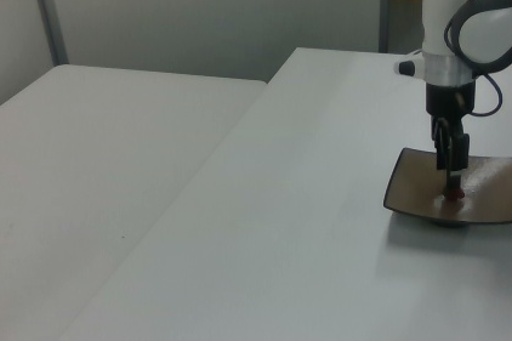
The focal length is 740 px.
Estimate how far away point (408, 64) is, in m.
1.161
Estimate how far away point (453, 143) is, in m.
1.144
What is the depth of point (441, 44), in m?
1.095
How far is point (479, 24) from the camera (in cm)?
96.3
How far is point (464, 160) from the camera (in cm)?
116.7
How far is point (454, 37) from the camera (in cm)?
100.7
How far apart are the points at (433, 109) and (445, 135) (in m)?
0.051
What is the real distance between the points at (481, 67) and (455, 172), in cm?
23.8
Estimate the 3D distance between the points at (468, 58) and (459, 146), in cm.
18.2
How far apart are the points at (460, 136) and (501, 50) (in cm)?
19.9
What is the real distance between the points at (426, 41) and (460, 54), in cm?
12.2
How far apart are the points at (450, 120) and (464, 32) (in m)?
0.199
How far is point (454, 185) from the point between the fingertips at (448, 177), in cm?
4.4
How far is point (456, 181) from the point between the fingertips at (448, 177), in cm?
4.4
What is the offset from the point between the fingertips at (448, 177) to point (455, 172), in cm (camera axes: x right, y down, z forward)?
-0.1, -0.3, -4.8
